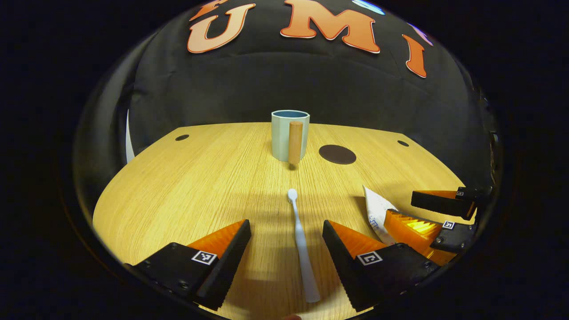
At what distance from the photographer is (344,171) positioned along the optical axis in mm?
281

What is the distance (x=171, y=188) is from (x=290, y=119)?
28.3 centimetres

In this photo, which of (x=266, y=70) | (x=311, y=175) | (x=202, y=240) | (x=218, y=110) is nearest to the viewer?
(x=202, y=240)

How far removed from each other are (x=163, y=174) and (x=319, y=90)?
0.58 metres

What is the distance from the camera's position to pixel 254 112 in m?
0.53

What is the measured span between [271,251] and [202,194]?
0.528 feet

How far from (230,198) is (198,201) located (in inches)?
2.34

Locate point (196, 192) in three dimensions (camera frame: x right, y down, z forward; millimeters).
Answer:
(-158, 57, 216)

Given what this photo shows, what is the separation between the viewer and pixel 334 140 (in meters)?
0.41

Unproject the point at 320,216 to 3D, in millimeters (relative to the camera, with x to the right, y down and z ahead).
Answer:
(52, 84, 188)

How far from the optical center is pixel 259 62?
0.38 meters

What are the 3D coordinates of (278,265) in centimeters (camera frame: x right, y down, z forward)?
(-0.8, 13.1, 12.5)

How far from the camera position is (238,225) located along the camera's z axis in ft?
0.43

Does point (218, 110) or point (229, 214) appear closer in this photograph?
point (229, 214)

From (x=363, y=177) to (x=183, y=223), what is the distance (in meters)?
0.34

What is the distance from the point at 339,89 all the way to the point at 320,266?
0.59 metres

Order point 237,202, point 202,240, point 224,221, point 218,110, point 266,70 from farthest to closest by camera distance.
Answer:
point 218,110 → point 266,70 → point 237,202 → point 224,221 → point 202,240

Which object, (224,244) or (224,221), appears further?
(224,221)

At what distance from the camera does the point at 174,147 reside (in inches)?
14.74

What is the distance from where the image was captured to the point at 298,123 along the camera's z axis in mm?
221

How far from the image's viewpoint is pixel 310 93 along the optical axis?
466 mm

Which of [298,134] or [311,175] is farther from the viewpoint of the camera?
[311,175]

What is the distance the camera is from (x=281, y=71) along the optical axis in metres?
0.41
